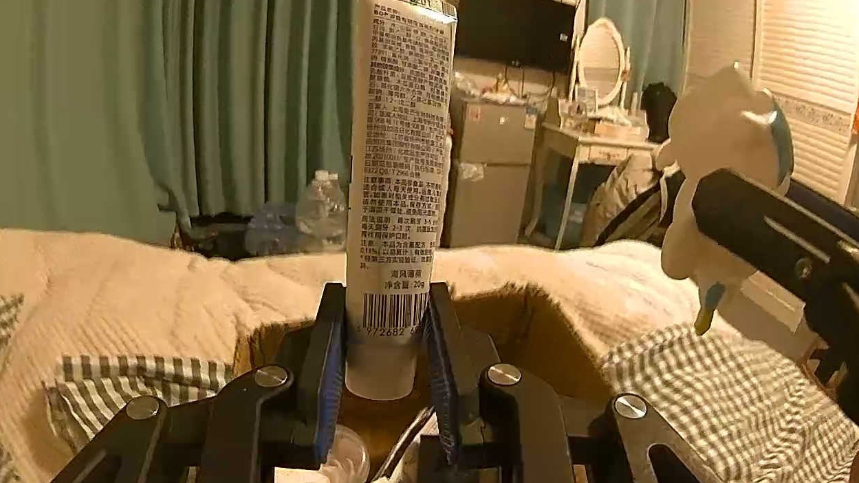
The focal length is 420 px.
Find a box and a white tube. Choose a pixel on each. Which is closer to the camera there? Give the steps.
Box: at (527, 323), depth ≈ 35.8 cm
White tube: at (404, 31), depth ≈ 10.2 cm
Comparison: 10.2 < 35.8
Closer to the camera: white tube
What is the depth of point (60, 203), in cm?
95.2
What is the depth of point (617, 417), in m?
0.062
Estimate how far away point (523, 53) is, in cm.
218.0
